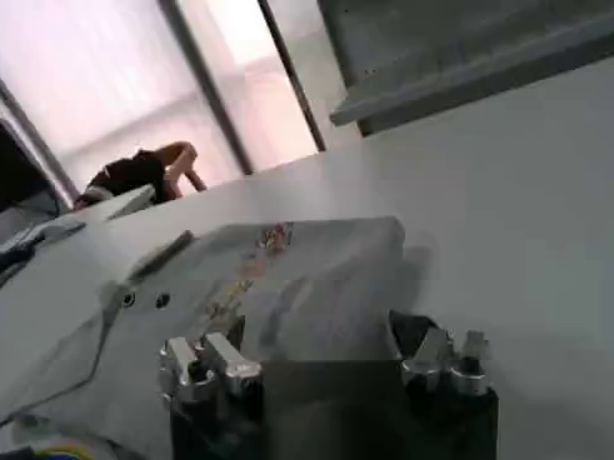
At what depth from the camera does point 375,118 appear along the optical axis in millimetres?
1430

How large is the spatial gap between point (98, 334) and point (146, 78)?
1.908 m

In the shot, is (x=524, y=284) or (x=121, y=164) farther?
(x=121, y=164)

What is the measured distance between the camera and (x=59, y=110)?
7.365 ft

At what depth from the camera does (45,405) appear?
30.5cm

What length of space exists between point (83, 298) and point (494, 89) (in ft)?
4.172

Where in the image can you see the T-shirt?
(268, 281)

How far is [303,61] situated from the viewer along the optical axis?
1.654 metres

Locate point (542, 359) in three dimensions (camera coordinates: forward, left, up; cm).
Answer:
(18.1, -10.5, -5.7)

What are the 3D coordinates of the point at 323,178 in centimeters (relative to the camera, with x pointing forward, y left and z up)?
(52.0, -2.0, 6.5)

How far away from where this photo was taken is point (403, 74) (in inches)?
46.99

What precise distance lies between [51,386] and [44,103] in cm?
242.1

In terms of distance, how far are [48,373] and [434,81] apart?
980mm

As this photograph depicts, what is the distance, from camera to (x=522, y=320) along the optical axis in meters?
0.204

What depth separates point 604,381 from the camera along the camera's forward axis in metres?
0.160

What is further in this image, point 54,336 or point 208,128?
point 208,128

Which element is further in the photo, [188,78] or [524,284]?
[188,78]

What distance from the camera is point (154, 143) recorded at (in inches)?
85.65
